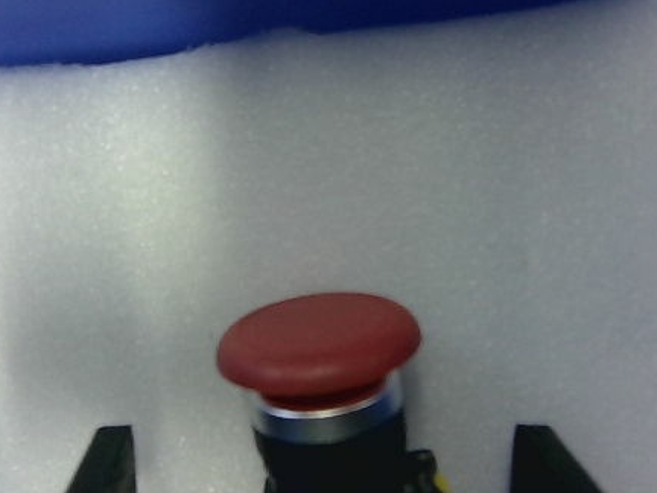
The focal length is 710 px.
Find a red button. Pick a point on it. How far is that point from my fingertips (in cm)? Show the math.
Where the fingertips would meet: pixel (330, 447), depth ~ 16.0 cm
Red button: pixel (321, 350), depth ~ 12.2 cm
Ahead = object depth - fingertip depth = 12.2 - 16.0 = -3.8 cm
Right of the fingertips ~ -0.5 cm
Down from the fingertips ~ -3.1 cm
Straight-line distance = sqrt(ahead**2 + right**2 + down**2) = sqrt((-3.8)**2 + (-0.5)**2 + (-3.1)**2) = 4.9 cm
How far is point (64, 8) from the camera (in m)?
0.136
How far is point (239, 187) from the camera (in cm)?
15.2
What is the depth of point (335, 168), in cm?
15.1
